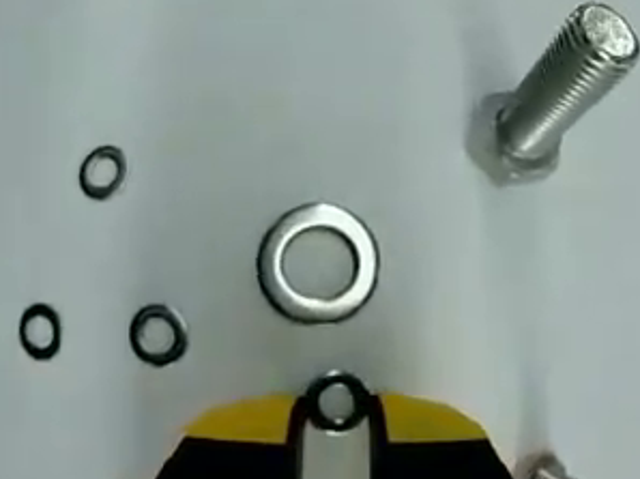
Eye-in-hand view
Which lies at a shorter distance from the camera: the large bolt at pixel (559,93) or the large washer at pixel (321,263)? the large bolt
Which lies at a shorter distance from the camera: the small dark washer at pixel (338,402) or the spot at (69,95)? the small dark washer at pixel (338,402)
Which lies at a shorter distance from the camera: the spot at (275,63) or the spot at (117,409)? the spot at (117,409)
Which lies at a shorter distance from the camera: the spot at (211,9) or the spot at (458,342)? the spot at (458,342)
